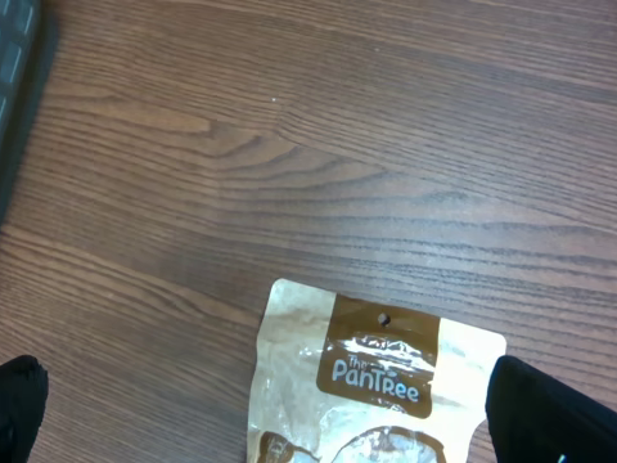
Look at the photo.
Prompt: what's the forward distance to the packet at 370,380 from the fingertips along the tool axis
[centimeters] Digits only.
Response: 12.6

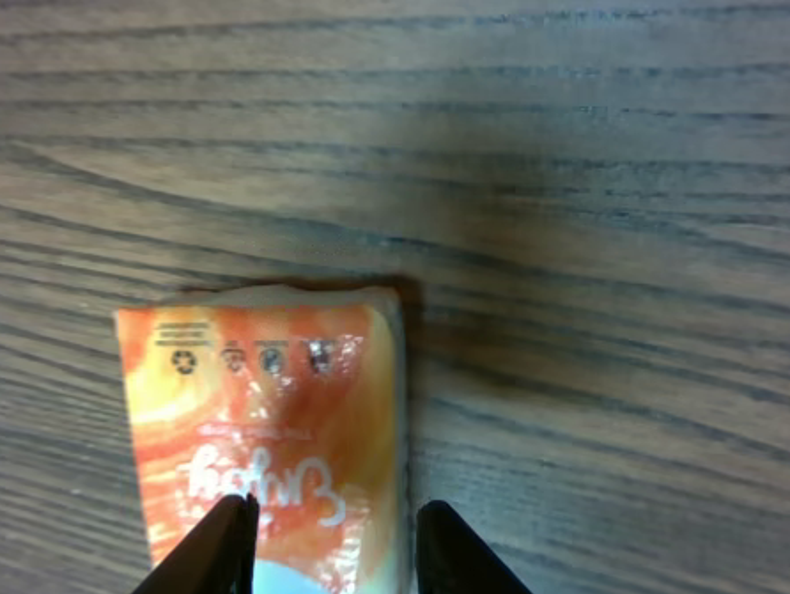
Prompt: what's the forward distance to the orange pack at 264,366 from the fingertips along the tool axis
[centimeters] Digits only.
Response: 2.0

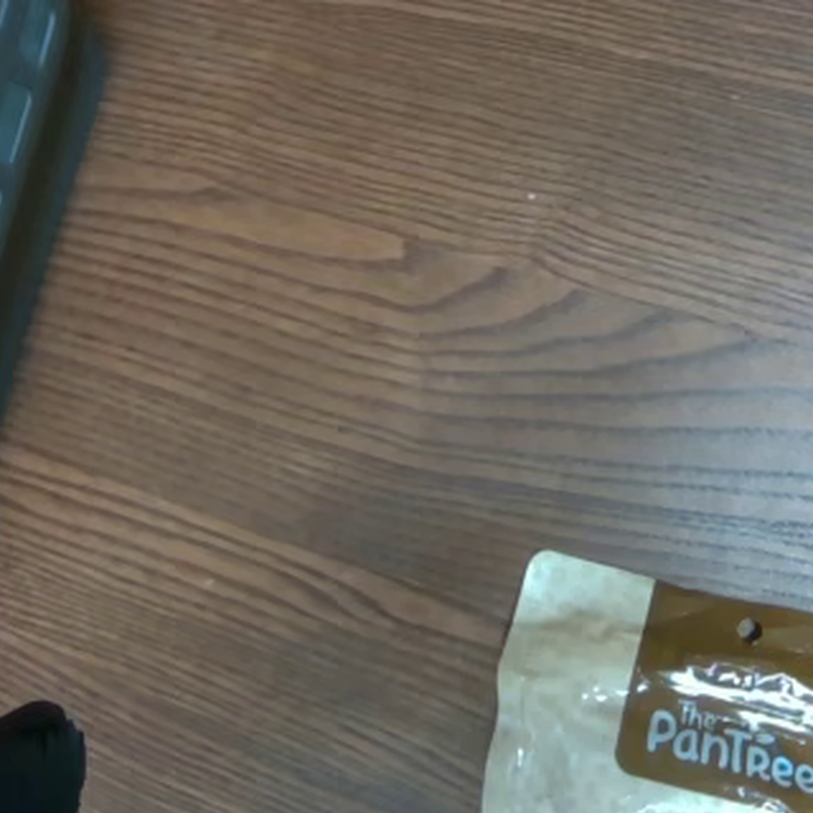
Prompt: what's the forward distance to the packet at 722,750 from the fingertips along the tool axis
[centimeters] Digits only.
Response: 12.6

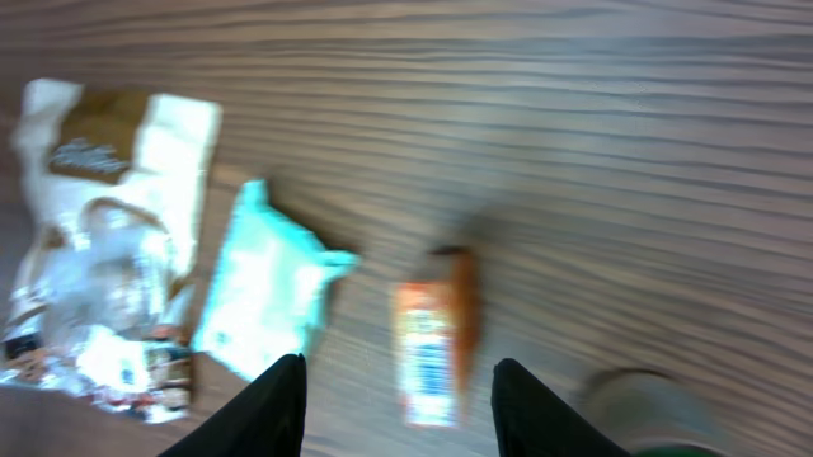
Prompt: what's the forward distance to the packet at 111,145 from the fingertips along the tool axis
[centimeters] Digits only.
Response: 19.2

